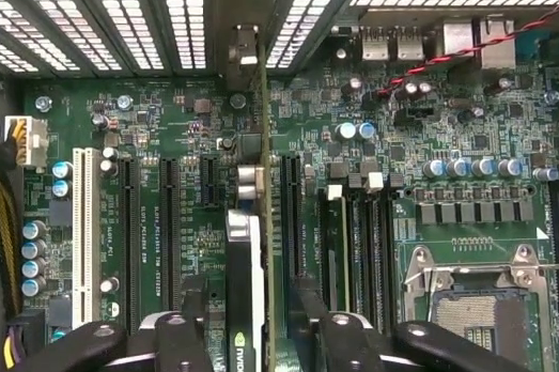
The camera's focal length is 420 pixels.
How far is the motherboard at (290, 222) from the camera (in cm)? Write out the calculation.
Physical size: about 27.0 cm
Opposite edges: (28, 238), (552, 207)
Apparent size = sqrt((552 - 28)^2 + (238 - 207)^2) = 525 px
Distance = focal length * physical size / apparent size = 420 * 27.0 / 525 = 21.6 cm
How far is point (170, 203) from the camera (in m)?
0.21
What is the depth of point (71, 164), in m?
0.21
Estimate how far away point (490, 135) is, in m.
0.22
